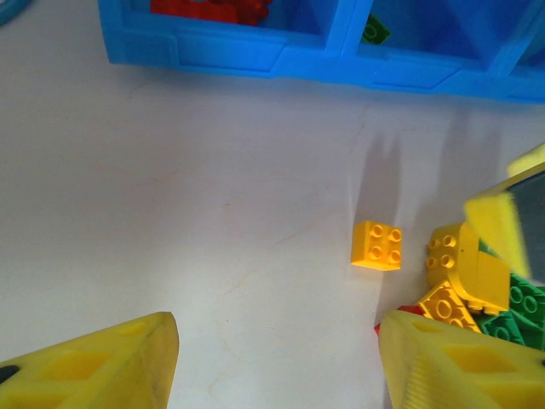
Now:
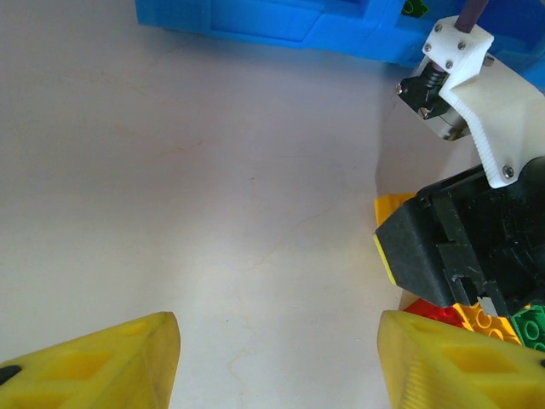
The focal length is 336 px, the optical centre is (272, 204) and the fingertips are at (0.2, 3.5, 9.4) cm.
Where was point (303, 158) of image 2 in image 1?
[278, 182]
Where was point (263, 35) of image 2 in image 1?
[232, 67]
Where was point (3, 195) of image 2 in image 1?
out of view
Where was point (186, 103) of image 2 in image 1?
[160, 135]
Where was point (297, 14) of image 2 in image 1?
[263, 47]
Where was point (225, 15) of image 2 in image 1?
[192, 51]
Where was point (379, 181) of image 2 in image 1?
[352, 199]
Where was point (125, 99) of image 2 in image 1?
[100, 134]
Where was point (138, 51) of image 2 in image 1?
[111, 88]
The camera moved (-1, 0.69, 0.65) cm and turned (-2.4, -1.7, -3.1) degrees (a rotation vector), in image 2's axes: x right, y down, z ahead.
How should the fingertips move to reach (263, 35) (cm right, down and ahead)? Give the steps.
Match in image 1: (232, 67)
Lens distortion: small
Without the rotation = (232, 67) rotated by (2.4, 1.7, 3.1) degrees = (249, 49)
Parallax in x = 249 - 263 = -14 px
Pixels from centre = 249 - 272 = -23 px
Depth = (focal length * move right - pixels from centre * move ahead) / parallax = (336 * (-1) - (-23) * 0.65) / (-14) = (-336 - (-14.95)) / (-14) = -321.05 / (-14) = 22.9 cm
Right of the camera = (x - centre x) * depth / focal length = (263 - 272) * 22.9 / 336 = -0.6 cm
Down from the camera = (y - centre y) * depth / focal length = (35 - 204) * 22.9 / 336 = -11.5 cm
Offset = (right, down, depth) - fingertips = (-0.6, -11.5, 22.9) - (0.2, 3.5, 9.4) = (-0.8, -15.0, 13.5) cm
Would closing now pinch that exact spot? no
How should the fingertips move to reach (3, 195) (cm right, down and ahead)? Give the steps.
Match in image 1: out of view, so can't triangulate
Estimated depth: about 18.6 cm
Right of the camera: about -15.1 cm
Down from the camera: about -0.5 cm
Offset = (right, down, depth) - fingertips = (-15.1, -0.5, 18.6) - (0.2, 3.5, 9.4) = (-15.3, -4.0, 9.2) cm
Would closing now pinch that exact spot? no
